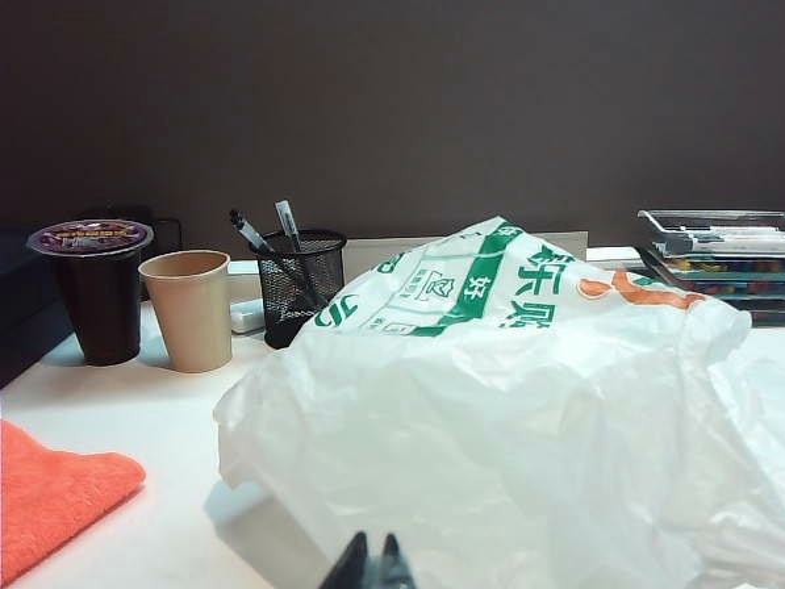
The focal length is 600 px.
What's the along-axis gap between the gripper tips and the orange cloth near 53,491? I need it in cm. 19.5 centimetres.
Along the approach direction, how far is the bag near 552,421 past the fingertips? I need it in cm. 14.1 centimetres.
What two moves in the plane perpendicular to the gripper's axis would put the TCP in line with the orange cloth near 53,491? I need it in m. 0.218 metres to the left, 0.185 metres down.
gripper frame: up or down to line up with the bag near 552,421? Down.
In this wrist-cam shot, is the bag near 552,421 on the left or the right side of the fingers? Right.
